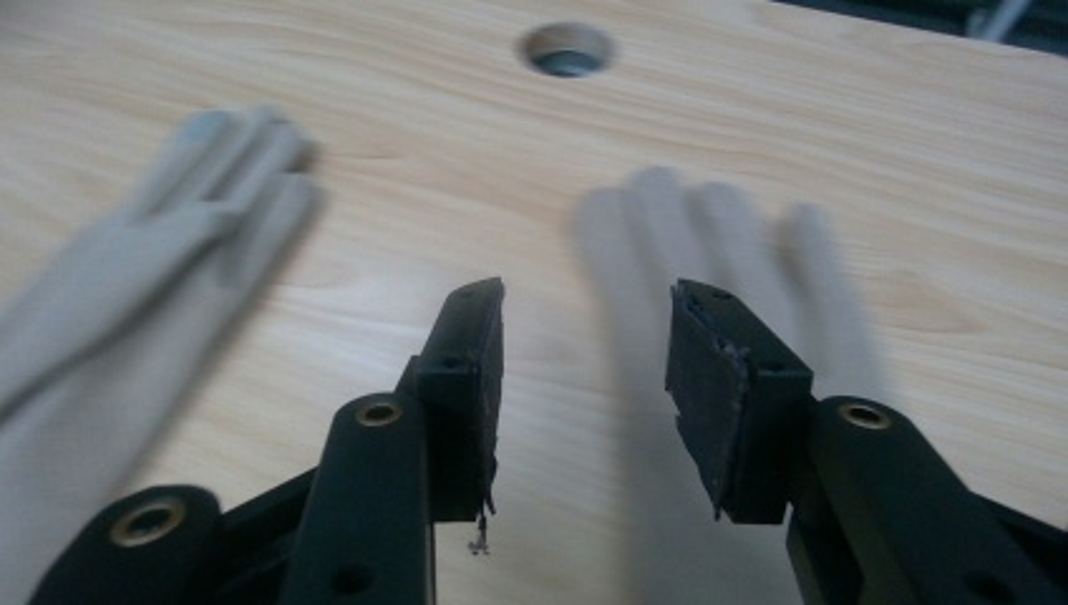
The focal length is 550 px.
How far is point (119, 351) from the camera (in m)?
0.170
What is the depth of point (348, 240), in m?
0.210
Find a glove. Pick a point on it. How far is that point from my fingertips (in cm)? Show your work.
Where the fingertips would meet: at (576, 344), depth ≈ 11.2 cm
Glove: at (112, 328), depth ≈ 16.9 cm
Forward = object depth − fingertip depth = 16.9 − 11.2 = 5.7 cm
Right of the fingertips ≈ -14.0 cm
Down from the fingertips ≈ 0.0 cm
Straight-line distance = √(forward² + right² + down²) = √(5.7² + (-14.0)² + 0.0²) = 15.1 cm
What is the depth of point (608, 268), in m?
0.200
